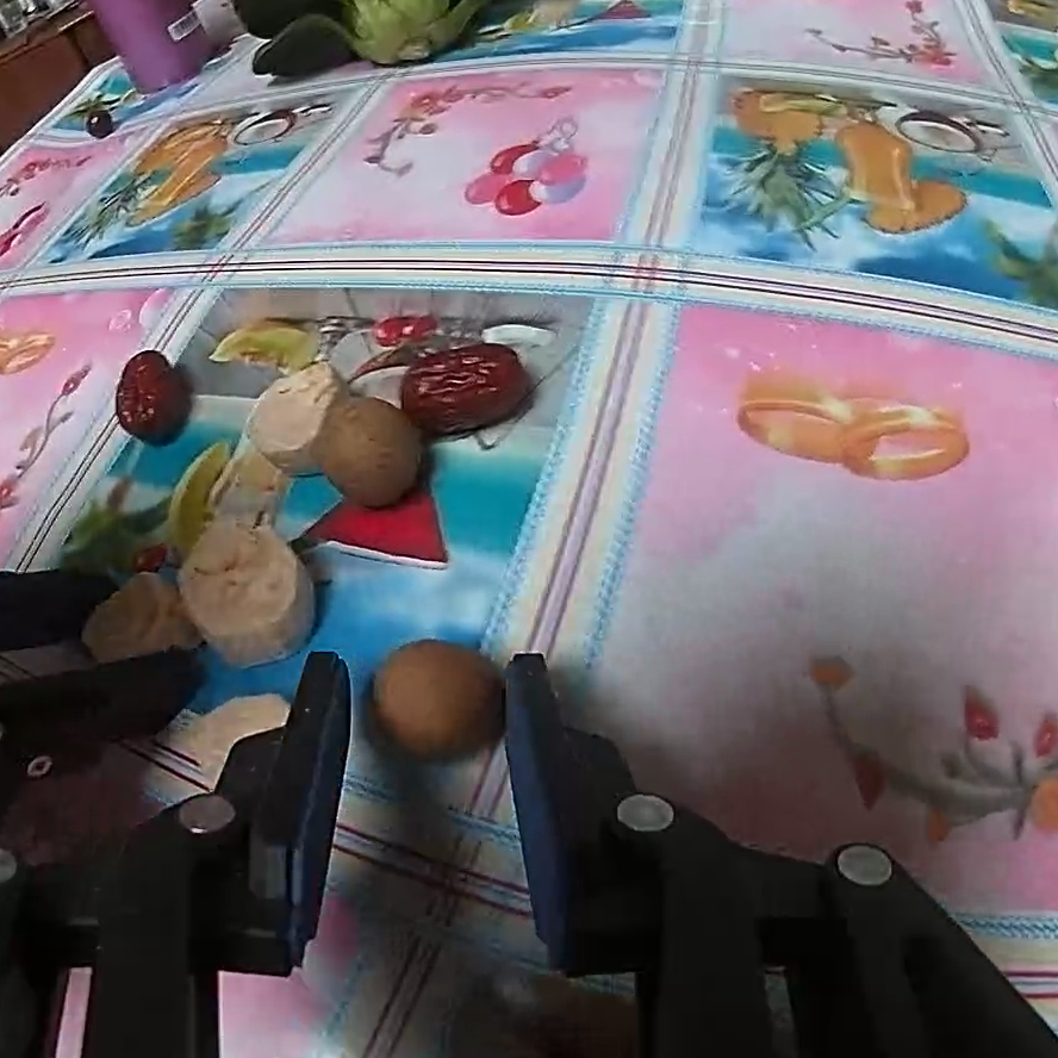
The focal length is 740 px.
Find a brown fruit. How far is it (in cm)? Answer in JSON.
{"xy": [436, 697], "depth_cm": 11.6}
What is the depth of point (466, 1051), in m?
0.092
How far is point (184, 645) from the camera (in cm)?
14.6
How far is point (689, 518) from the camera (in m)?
0.138
